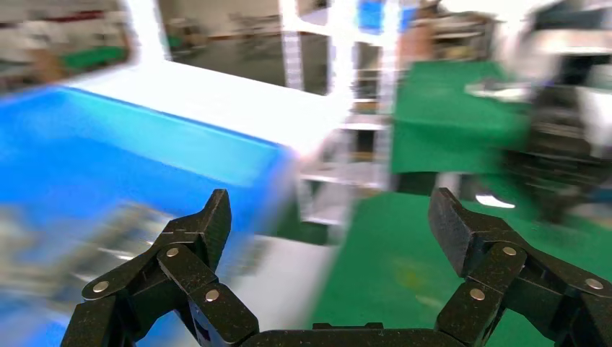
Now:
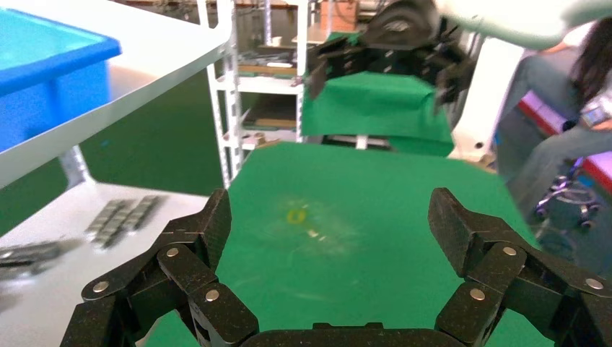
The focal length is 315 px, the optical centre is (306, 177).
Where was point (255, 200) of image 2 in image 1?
[364, 258]
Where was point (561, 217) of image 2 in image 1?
out of view
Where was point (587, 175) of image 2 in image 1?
out of view
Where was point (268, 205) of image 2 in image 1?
[377, 264]
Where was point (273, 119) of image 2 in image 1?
[352, 151]
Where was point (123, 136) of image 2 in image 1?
hidden
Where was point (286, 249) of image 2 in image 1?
[403, 316]
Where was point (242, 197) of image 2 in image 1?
[350, 254]
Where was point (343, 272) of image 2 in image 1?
out of view
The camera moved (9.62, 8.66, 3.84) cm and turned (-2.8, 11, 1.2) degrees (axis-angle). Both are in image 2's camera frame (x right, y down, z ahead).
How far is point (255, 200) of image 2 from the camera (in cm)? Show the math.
In image 1: (364, 258)
Lens distortion: small
Corrected for the turn = (364, 258) rotated by (2.8, -11, -1.2) degrees = (304, 240)
Disparity in x = 304 - 255 = 49 px
Pixels from centre = 304 - 306 = -2 px
Depth = (focal length × move right - pixels from centre × move ahead) / disparity = (315 × 9.62 - (-2) × 3.84) / 49 = (3030.3 - (-7.68)) / 49 = 3037.98 / 49 = 62.0 cm
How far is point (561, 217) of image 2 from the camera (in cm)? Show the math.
In image 1: out of view, so can't triangulate
Depth by eye ≈ 192.6 cm
